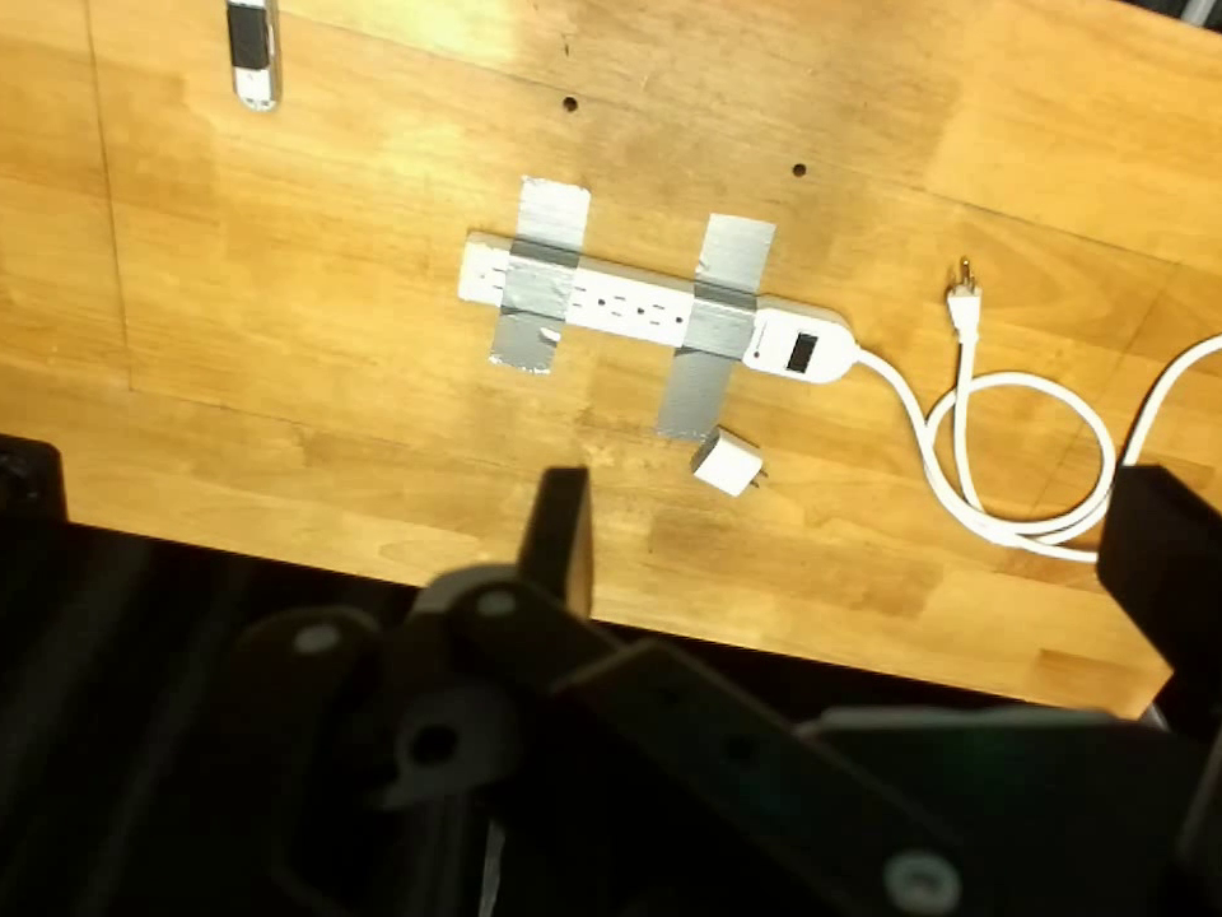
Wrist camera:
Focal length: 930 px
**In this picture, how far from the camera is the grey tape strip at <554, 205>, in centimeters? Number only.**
66.7

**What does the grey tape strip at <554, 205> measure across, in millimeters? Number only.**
48

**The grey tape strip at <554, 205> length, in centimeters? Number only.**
14.3

